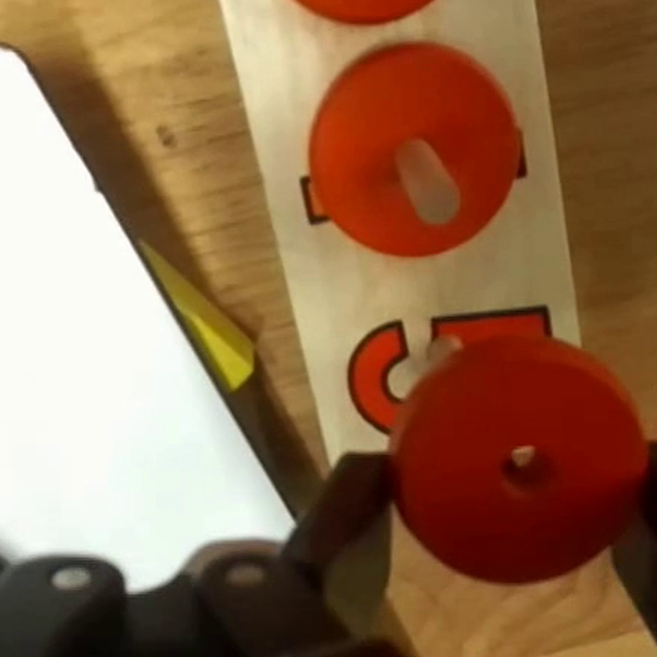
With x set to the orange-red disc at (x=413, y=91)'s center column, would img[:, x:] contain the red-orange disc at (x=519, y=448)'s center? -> yes
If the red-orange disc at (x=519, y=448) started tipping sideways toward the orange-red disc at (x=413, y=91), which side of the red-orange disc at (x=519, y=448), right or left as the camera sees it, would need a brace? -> left
